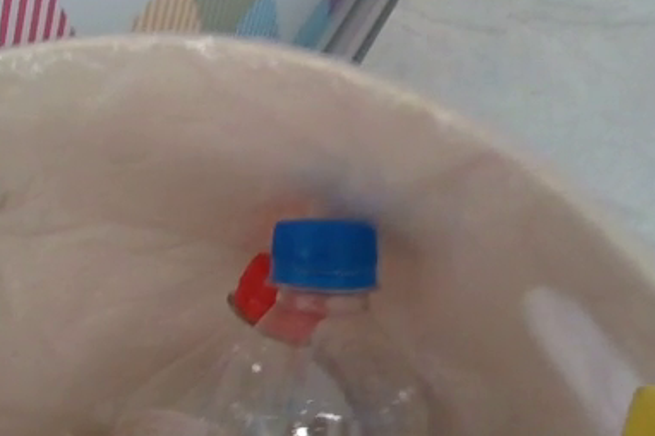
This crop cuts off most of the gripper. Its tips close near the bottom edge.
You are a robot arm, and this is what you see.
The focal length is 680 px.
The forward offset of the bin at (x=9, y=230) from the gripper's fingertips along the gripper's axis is 11.5 centimetres.
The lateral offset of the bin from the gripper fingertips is 8.6 centimetres left.
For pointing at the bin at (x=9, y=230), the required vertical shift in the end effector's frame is down.
